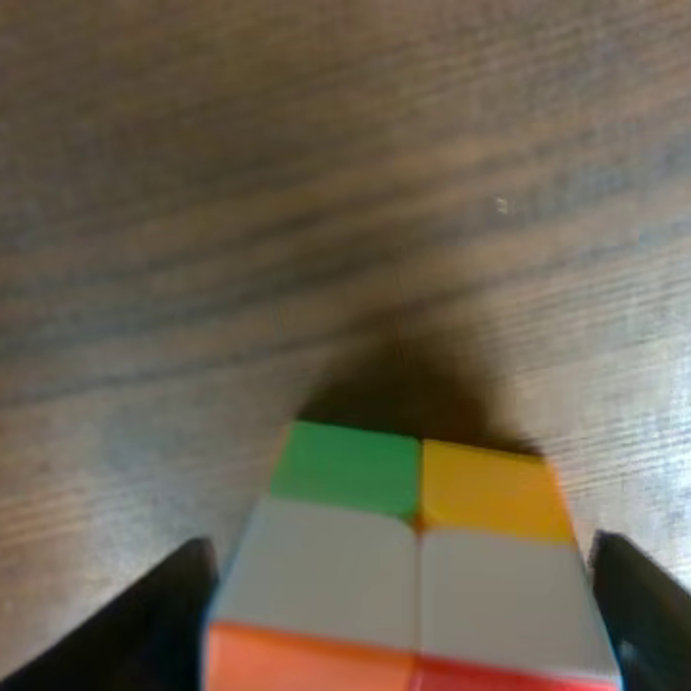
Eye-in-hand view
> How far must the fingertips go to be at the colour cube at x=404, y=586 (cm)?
1.9cm
